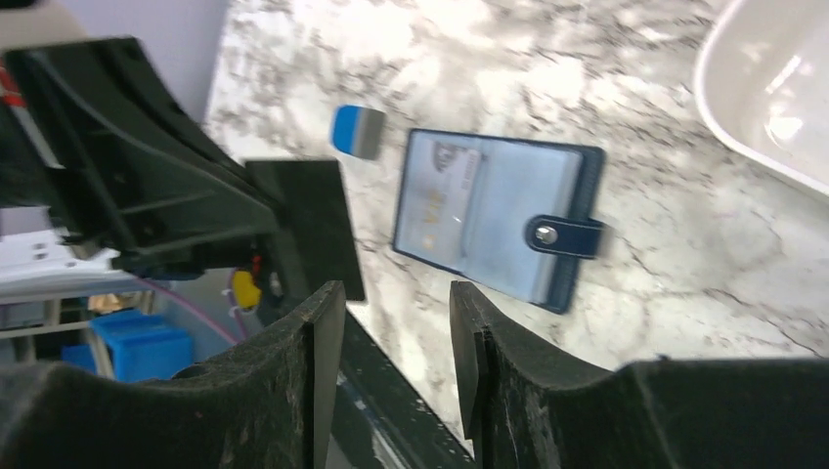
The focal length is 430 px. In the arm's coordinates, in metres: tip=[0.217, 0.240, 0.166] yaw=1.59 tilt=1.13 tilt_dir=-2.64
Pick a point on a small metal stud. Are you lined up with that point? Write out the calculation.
Small metal stud: pixel (545, 232)
Spot straight below the gripper: (573, 276)
Offset right in the image ≈ -0.005 m
Offset up in the image ≈ 0.025 m
Image right, in the arm's axes = (cos(yaw), sin(yaw)) = (cos(1.59), sin(1.59)) = (-0.019, 1.000)
Image up, in the arm's axes = (-sin(yaw), cos(yaw)) = (-1.000, -0.019)
Move = offset right × image right + offset up × image up = -0.005 × (-0.019, 1.000) + 0.025 × (-1.000, -0.019) = (-0.025, -0.005) m
Goal = tip + move = (0.217, 0.240) + (-0.025, -0.005) = (0.192, 0.235) m
Length of the move = √((-0.025)² + (-0.005)²) = 0.025 m
Lined up (within 0.02 m)? 0.025 ≥ 0.02, so no
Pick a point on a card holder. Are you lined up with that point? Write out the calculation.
Card holder: pixel (496, 197)
Spot straight below the gripper: (573, 276)
Offset right in the image ≈ -0.049 m
Offset up in the image ≈ 0.051 m
Image right, in the arm's axes = (cos(yaw), sin(yaw)) = (cos(1.59), sin(1.59)) = (-0.019, 1.000)
Image up, in the arm's axes = (-sin(yaw), cos(yaw)) = (-1.000, -0.019)
Move = offset right × image right + offset up × image up = -0.049 × (-0.019, 1.000) + 0.051 × (-1.000, -0.019) = (-0.050, -0.050) m
Goal = tip + move = (0.217, 0.240) + (-0.050, -0.050) = (0.167, 0.190) m
Length of the move = √((-0.050)² + (-0.050)²) = 0.071 m
Lined up (within 0.02 m)? 0.071 ≥ 0.02, so no
